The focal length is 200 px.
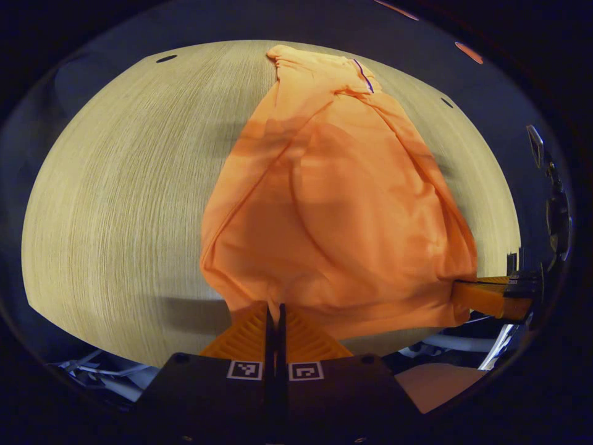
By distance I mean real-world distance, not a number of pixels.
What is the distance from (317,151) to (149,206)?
17.0 cm

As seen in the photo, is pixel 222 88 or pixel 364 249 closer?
pixel 364 249

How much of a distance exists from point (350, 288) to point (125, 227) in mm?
210

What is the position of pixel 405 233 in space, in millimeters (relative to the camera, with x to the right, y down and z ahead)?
(110, 12, 177)

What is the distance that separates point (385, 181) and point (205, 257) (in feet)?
0.621

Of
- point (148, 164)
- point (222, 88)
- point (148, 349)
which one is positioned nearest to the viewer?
point (148, 349)

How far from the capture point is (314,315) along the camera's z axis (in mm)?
141

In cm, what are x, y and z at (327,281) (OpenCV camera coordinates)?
(2.5, 5.2, 14.8)

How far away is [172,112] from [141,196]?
135 millimetres

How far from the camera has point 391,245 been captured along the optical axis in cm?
16.7

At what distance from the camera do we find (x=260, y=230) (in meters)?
0.154

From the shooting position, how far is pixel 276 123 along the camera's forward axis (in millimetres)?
185

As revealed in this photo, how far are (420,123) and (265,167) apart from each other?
29.9 cm

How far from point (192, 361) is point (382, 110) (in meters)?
0.356

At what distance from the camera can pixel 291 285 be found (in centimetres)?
14.2

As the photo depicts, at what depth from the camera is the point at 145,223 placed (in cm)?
13.8

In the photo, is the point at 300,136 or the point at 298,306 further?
the point at 300,136

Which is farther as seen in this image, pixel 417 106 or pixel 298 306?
pixel 417 106

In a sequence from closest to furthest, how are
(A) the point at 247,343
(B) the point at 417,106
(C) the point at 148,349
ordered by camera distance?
(A) the point at 247,343 < (C) the point at 148,349 < (B) the point at 417,106

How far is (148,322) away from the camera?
11.4cm

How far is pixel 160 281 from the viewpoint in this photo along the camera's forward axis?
129 millimetres

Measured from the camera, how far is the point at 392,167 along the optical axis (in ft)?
0.664

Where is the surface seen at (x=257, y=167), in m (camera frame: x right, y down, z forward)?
(-0.034, -0.056, 0.167)
